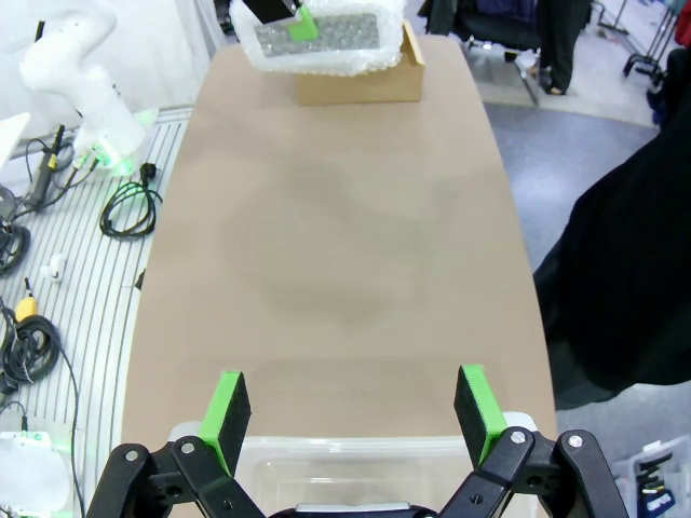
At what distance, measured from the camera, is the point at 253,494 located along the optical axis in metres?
0.424

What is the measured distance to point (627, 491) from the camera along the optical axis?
0.991 metres

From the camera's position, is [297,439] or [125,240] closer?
[297,439]

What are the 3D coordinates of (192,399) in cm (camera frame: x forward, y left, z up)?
(48.2, 20.5, -17.8)

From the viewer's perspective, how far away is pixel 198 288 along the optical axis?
1.826 feet

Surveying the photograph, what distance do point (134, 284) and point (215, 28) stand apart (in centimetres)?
189.6

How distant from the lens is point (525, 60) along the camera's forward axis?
2.252m

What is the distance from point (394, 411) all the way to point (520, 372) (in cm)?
18.0

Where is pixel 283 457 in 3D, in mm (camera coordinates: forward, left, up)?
(418, 72, -220)

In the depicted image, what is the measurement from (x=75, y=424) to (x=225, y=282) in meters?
0.424

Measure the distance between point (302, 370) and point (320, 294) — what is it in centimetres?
11.1

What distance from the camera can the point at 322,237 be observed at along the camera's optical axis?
58.9 centimetres

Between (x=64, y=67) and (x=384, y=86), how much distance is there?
65.1 cm

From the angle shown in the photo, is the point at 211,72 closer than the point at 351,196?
No

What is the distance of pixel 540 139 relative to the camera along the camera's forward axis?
1.899m

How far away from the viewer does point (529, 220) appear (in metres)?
1.654

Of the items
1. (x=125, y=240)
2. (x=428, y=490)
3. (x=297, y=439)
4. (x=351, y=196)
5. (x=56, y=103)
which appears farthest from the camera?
(x=56, y=103)

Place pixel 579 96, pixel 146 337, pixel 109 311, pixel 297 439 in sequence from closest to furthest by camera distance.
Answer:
pixel 297 439 < pixel 146 337 < pixel 109 311 < pixel 579 96

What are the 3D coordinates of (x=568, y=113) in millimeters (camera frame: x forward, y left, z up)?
(2026, -1370, 944)

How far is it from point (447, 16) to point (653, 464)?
2.448 m

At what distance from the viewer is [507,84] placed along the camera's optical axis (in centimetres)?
211.8

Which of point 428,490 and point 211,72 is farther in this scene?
point 211,72

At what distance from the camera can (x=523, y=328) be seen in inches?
20.17
